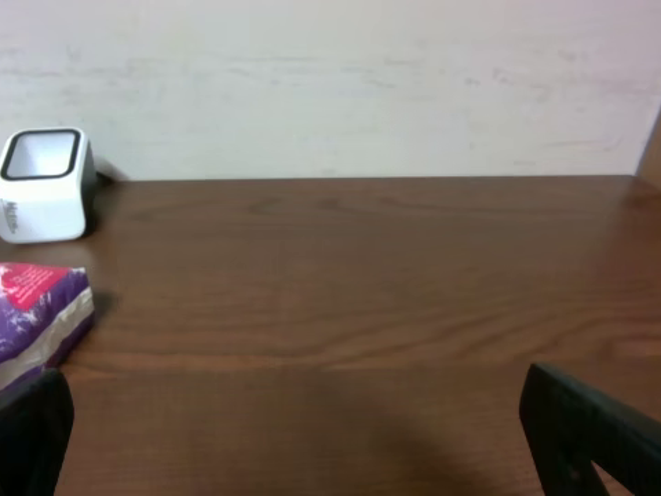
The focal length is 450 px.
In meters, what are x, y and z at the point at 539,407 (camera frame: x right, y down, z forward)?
(0.042, 0.032, 0.094)

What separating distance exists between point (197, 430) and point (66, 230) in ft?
0.915

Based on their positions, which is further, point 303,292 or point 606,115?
point 606,115

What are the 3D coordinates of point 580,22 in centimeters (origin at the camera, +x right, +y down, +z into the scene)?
(29.4, -26.7, 55.3)

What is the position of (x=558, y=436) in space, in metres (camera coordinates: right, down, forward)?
(0.043, 0.035, 0.088)

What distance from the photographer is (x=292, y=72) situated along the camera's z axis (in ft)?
1.751

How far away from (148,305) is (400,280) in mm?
222

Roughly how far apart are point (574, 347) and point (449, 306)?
0.094 meters

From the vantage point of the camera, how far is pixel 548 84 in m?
0.586

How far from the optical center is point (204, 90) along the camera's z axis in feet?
1.735

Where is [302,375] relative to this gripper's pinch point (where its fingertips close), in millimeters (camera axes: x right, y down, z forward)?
(-11, 54, 216)

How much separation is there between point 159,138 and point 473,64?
400 mm

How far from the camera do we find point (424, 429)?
28.0 centimetres

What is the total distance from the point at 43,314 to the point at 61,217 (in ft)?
0.599

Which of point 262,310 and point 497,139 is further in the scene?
point 497,139

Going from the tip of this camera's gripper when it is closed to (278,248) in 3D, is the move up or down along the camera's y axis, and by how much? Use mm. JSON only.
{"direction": "up", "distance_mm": 34}

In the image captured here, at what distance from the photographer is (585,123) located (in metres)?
0.619

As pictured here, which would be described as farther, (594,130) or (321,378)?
(594,130)

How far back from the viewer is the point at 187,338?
1.091 feet

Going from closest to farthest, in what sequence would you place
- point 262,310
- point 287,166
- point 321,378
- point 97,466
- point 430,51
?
point 97,466 → point 321,378 → point 262,310 → point 430,51 → point 287,166

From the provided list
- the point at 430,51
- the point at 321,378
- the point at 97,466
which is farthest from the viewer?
the point at 430,51

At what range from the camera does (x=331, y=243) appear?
1.515 ft

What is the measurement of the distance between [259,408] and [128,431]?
3.18 inches

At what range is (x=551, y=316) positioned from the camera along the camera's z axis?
0.382m

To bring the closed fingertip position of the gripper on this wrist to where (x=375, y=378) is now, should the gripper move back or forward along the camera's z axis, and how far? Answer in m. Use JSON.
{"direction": "forward", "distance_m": 0.218}

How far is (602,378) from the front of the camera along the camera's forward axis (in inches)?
12.88

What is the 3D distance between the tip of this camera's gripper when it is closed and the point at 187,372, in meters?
0.234
